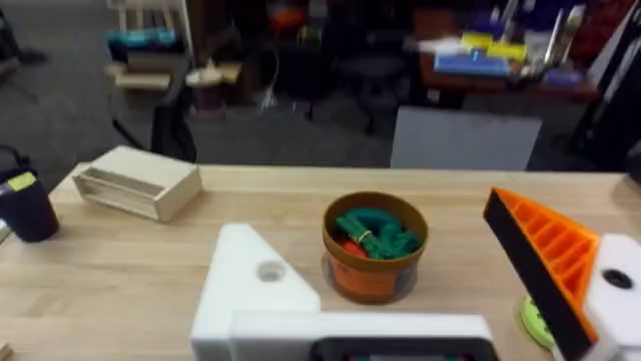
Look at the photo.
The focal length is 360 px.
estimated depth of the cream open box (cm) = 63.3
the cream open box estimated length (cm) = 20.0
